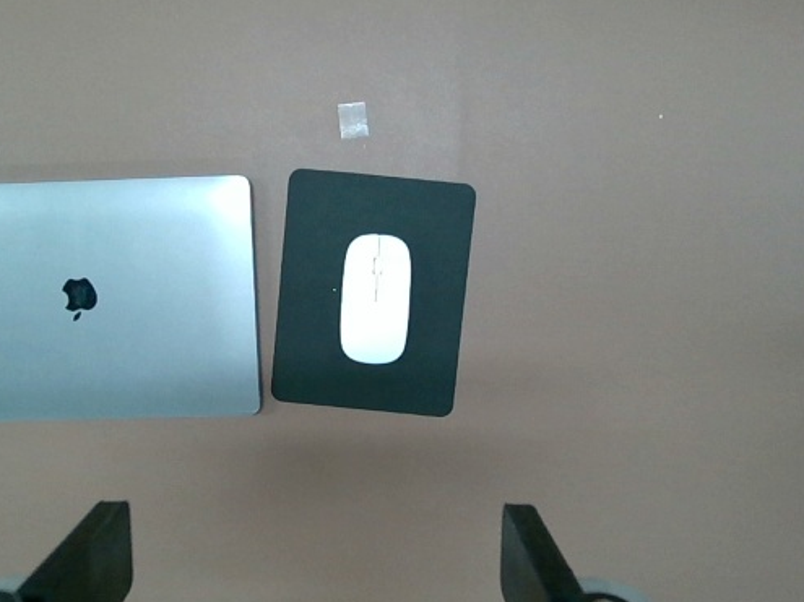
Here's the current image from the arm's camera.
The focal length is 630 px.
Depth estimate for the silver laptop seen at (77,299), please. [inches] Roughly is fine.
22 in

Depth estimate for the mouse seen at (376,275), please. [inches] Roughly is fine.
22 in

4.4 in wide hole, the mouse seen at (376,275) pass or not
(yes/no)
yes

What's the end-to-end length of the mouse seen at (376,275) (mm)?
115 mm

